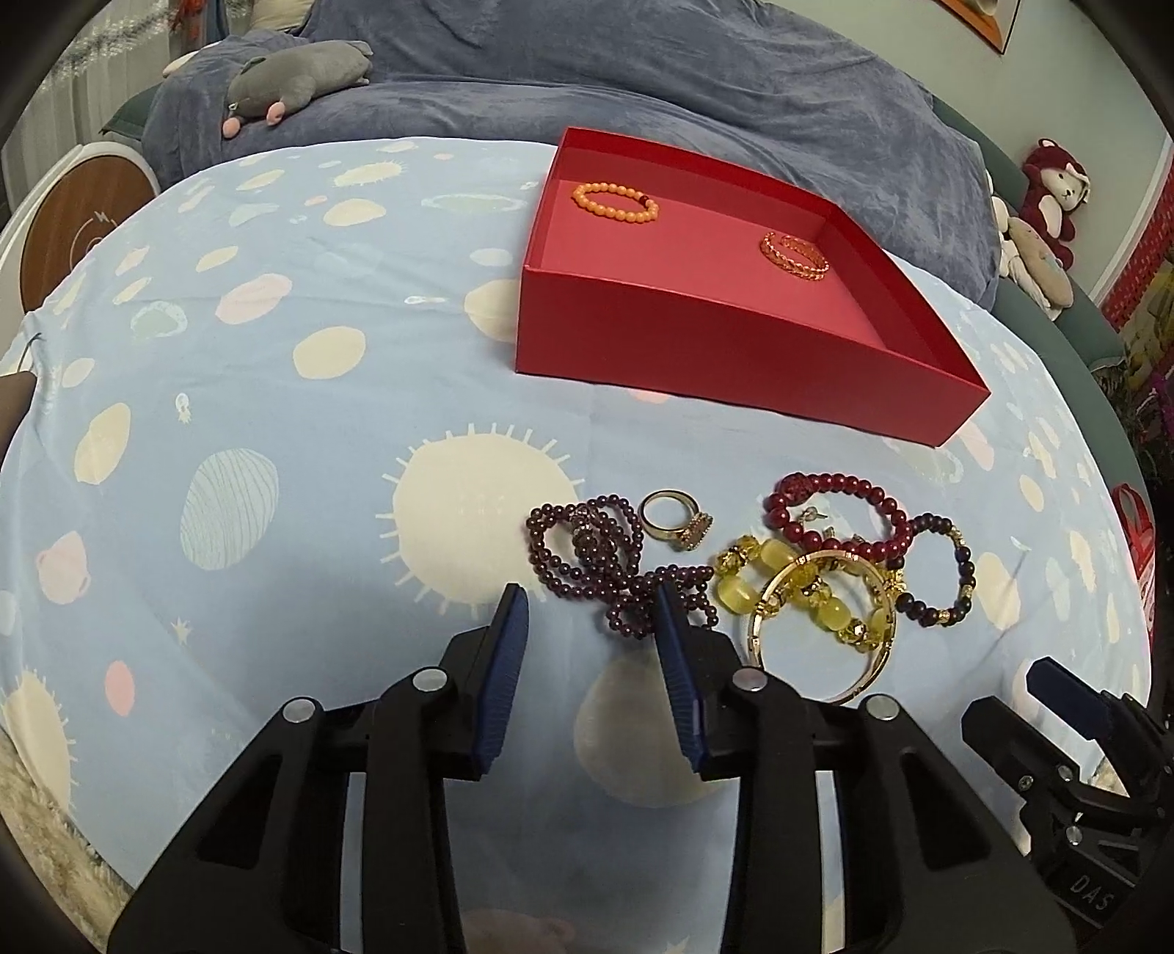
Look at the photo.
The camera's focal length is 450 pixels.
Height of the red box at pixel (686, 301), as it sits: 51 mm.
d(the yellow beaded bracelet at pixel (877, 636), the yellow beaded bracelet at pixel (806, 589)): 39 mm.
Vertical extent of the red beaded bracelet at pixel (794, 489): 16 mm.
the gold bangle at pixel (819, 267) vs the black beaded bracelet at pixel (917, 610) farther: The gold bangle.
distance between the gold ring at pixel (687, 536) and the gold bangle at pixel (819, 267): 291 mm.
